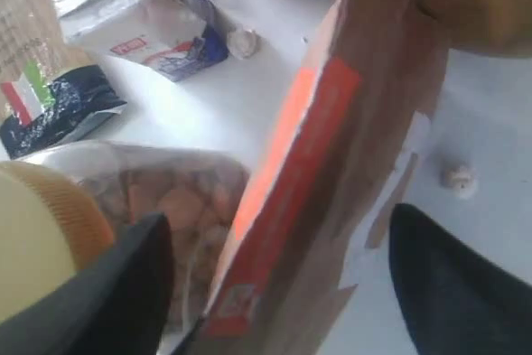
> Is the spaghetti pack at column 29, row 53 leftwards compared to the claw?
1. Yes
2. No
1
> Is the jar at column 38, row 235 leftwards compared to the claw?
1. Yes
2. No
1
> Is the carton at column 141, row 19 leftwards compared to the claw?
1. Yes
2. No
1
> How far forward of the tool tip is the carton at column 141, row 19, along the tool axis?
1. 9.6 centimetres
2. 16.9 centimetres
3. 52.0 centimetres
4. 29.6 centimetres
1
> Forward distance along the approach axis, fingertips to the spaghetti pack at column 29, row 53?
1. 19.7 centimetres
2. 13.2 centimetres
1
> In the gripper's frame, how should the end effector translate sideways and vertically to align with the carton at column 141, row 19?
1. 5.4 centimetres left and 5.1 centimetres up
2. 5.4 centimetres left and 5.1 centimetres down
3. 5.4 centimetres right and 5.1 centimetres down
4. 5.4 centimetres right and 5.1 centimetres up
1
